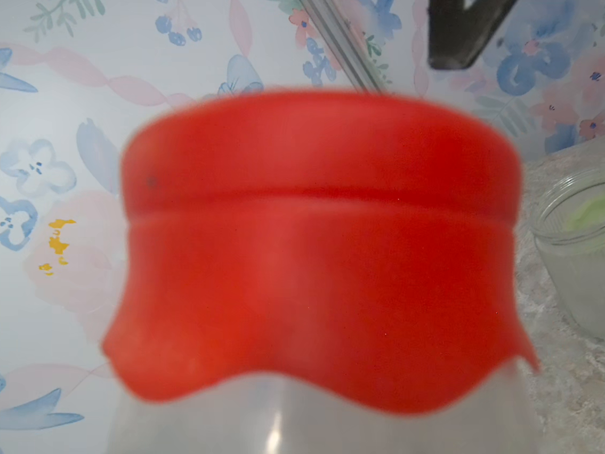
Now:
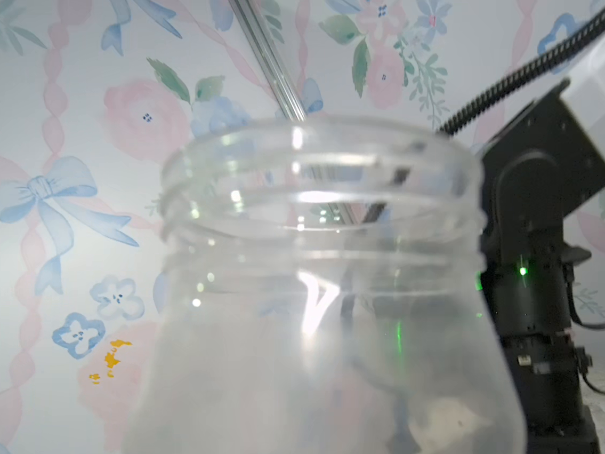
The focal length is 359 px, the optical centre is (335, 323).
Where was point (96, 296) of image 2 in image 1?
[9, 170]
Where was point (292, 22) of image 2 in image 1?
out of view
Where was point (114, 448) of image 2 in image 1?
[98, 338]
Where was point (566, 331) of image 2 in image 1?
moved
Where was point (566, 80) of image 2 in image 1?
moved
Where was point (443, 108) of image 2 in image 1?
out of view
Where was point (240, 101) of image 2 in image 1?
out of view
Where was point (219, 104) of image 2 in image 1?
out of view
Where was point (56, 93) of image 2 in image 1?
out of view
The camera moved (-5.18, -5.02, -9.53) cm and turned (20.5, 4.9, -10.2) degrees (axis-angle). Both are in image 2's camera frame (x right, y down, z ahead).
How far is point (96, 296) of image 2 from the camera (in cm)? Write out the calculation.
Same point in image 1: (9, 170)
Lens distortion: small, but non-square pixels can throw off triangulation
Depth by eye ≈ 55.1 cm
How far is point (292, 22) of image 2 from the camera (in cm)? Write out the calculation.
Same point in image 1: out of view, so can't triangulate
Depth by eye ≈ 73.1 cm
